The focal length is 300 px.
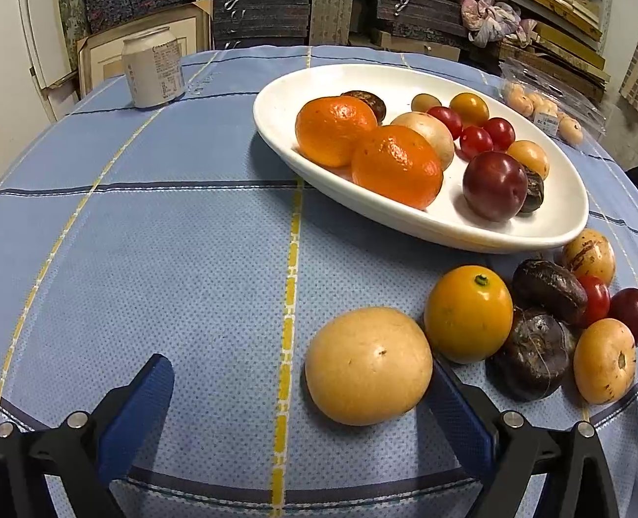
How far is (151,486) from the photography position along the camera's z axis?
75 mm

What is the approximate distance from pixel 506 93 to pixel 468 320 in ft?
1.385

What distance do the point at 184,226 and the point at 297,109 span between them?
0.129m

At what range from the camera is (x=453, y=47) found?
95.4 cm

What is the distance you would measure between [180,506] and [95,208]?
18.7 cm

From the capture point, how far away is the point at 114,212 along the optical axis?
0.162 metres

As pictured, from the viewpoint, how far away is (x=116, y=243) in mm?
146

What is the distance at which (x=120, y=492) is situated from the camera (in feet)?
0.232

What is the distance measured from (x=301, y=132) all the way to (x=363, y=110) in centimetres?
3.8

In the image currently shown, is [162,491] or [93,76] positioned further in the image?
[93,76]

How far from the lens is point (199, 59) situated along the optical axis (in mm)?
394

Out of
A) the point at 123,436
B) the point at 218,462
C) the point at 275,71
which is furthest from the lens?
the point at 275,71

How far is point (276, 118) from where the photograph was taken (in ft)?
0.605

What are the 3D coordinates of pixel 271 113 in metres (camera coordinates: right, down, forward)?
(-0.030, -0.097, 0.183)

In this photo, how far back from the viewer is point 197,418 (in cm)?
9.6

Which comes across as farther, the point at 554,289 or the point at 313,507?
the point at 554,289

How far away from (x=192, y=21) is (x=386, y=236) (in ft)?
3.988

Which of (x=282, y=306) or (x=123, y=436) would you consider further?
(x=282, y=306)

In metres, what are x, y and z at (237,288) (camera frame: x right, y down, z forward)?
(-0.037, 0.013, 0.133)

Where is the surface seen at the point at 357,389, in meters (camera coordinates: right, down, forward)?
(0.012, 0.039, 0.085)

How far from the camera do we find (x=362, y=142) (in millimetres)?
137

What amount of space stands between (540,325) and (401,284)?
0.230ft

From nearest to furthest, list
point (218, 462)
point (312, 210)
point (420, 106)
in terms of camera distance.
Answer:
point (218, 462) < point (312, 210) < point (420, 106)
